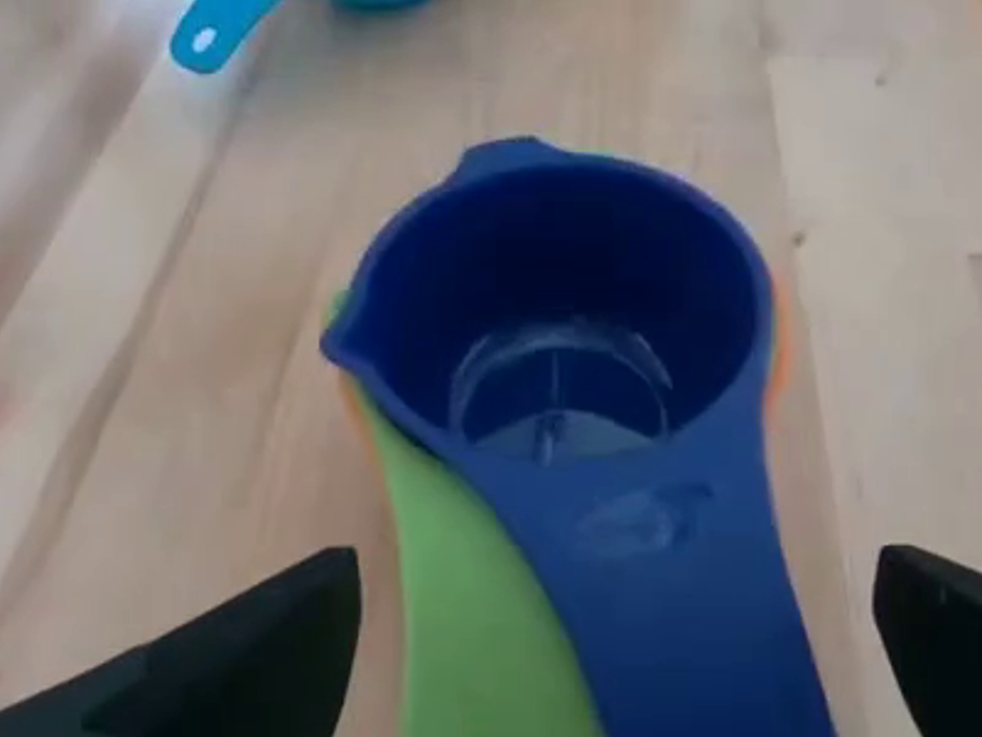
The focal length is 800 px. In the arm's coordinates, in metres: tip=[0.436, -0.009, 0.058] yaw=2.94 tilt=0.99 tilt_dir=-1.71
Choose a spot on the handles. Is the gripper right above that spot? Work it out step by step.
Handles: pixel (656, 659)
Going straight down, the gripper lands at: (615, 594)
Error right in the image ≈ 0.005 m
Error up in the image ≈ -0.008 m
Image right, in the arm's axes = (cos(yaw), sin(yaw)) = (cos(2.94), sin(2.94)) = (-0.980, 0.200)
Image up, in the arm's axes = (-sin(yaw), cos(yaw)) = (-0.200, -0.980)
Move = error right × image right + error up × image up = 0.005 × (-0.980, 0.200) + (-0.008) × (-0.200, -0.980) = (-0.003, 0.009) m
New position = tip + move = (0.436, -0.009) + (-0.003, 0.009) = (0.433, 0.000) m
Length of the move = √((-0.003)² + 0.009²) = 0.009 m
Lined up (within 0.02 m)? 0.009 < 0.02, so yes
